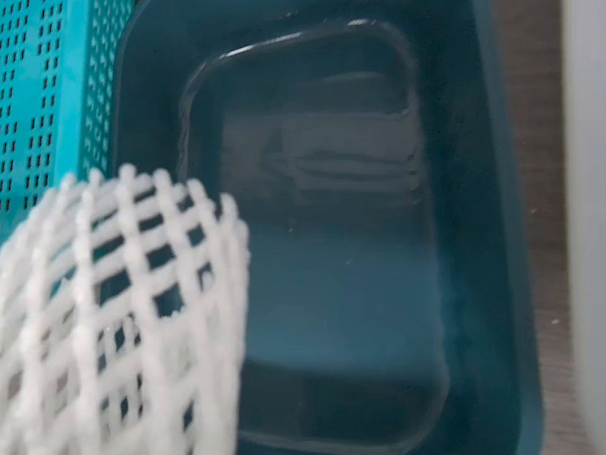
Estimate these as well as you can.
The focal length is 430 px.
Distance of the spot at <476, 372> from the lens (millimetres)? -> approximately 216 millimetres
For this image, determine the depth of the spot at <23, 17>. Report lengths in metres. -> approximately 0.314 metres
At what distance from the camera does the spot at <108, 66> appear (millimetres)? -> approximately 195 millimetres
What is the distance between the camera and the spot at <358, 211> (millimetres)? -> approximately 247 millimetres
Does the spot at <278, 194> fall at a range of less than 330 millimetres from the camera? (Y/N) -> Y
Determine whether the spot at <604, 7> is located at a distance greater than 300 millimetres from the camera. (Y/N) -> N
